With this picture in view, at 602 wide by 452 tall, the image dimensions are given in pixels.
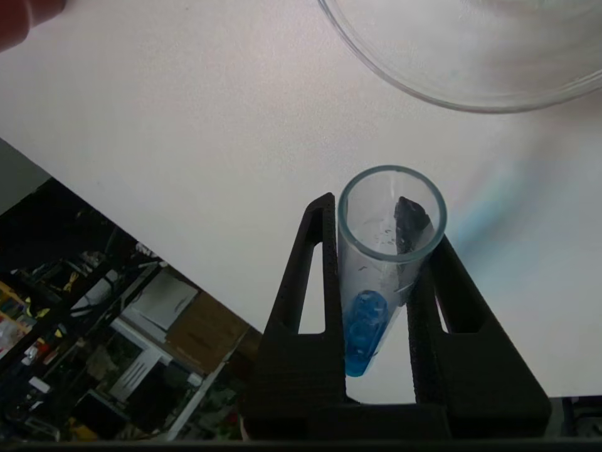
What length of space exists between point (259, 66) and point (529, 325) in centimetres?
19.3

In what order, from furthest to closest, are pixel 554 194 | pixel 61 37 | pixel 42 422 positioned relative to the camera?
pixel 42 422 > pixel 61 37 > pixel 554 194

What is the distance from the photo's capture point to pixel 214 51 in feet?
0.646

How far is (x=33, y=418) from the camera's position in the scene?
215.8 centimetres

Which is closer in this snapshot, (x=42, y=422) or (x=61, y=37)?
(x=61, y=37)

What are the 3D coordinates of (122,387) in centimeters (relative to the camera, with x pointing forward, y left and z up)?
(259.8, 109.7, -100.1)

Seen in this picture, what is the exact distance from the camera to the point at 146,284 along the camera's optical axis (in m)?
2.563

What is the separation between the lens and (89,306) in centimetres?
197.7

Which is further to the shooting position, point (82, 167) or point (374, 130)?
point (82, 167)

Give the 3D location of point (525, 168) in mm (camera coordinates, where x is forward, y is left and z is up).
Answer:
(150, -87, 22)

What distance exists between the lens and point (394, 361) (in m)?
0.327

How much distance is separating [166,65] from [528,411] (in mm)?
226

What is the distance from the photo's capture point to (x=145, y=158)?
309mm

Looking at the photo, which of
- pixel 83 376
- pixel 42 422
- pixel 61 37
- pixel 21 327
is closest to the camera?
pixel 61 37

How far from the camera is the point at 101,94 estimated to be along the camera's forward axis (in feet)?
0.916

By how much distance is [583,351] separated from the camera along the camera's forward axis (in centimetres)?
20.2

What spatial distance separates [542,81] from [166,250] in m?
0.392

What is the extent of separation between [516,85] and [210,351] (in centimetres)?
249.2

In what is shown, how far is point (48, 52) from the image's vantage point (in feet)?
0.908

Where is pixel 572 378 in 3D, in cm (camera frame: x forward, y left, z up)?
(22.2, -15.8, -8.9)

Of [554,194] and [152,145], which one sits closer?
[554,194]

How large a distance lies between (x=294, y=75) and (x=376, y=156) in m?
0.052

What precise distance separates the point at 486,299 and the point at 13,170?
80.9 cm
